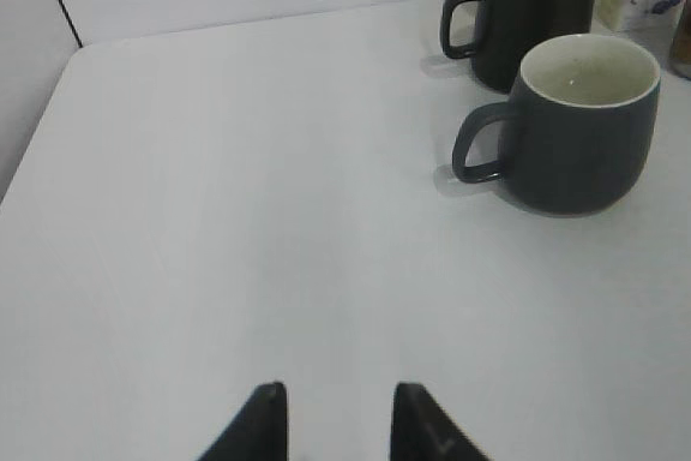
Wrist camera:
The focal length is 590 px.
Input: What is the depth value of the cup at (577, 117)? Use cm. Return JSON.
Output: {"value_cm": 33.8}
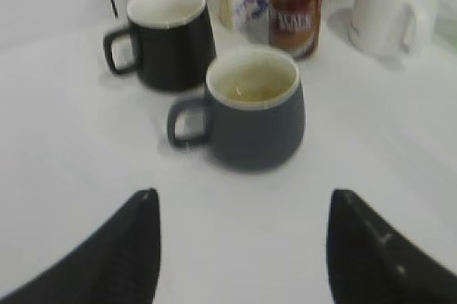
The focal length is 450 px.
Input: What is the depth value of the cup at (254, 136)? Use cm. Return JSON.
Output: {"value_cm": 36.3}
